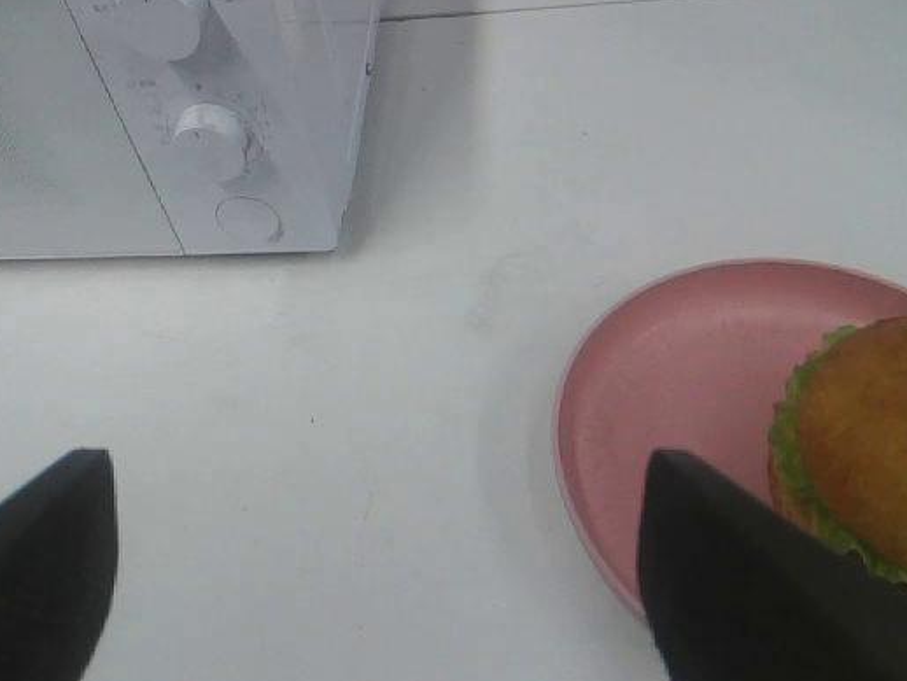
**Question:** In gripper-forward terms, how far away is the burger at (878,438) from the tips? Measure in inches.
**Answer:** 6.3

**Question:** 20 in forward along the gripper axis — would that still leave it short of the pink plate at (678,401)?
**Answer:** no

**Question:** Give me the side offset to the burger at (878,438), measured from the fingertips. Measure in inches. Positive means left.
**Answer:** -6.9

**Question:** The pink plate at (678,401) sits on which side of the fingers, left or right?
**Answer:** right

